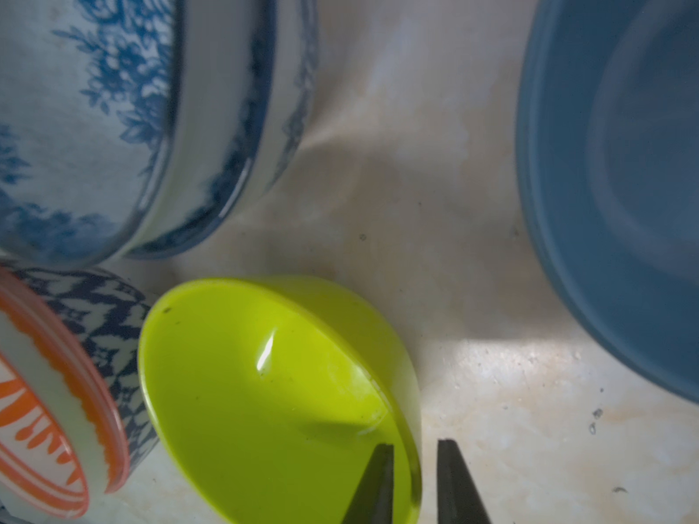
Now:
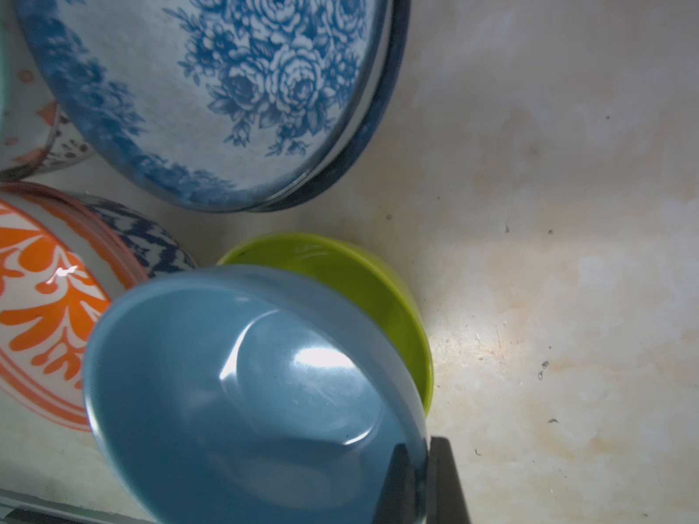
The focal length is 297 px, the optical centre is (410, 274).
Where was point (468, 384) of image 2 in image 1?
[493, 440]
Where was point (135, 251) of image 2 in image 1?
[67, 317]
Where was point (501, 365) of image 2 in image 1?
[534, 416]
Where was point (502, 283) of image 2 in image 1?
[520, 306]
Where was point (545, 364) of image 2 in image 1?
[597, 412]
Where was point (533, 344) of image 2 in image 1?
[576, 386]
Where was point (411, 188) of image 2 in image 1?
[383, 195]
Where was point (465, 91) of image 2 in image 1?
[432, 54]
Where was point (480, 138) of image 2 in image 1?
[462, 114]
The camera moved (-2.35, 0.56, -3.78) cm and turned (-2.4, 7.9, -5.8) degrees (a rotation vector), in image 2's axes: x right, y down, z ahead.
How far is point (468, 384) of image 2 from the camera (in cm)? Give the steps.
Match in image 1: (493, 440)
Lens distortion: small, but non-square pixels can throw off triangulation
Estimated depth ~ 18.1 cm
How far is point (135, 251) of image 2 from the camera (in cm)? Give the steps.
Match in image 1: (67, 317)
Lens distortion: small
Corrected for the turn = (67, 317) rotated by (2.4, -7.9, 5.8) degrees = (-49, 268)
Disparity in x = -49 - 135 = -184 px
Pixels from centre = -49 - 410 = -459 px
Depth = (focal length * move right - pixels from centre * move ahead) / disparity = (297 * (-2.35) - (-459) * (-3.78)) / (-184) = (-697.95 - 1735.02) / (-184) = -2432.97 / (-184) = 13.2 cm
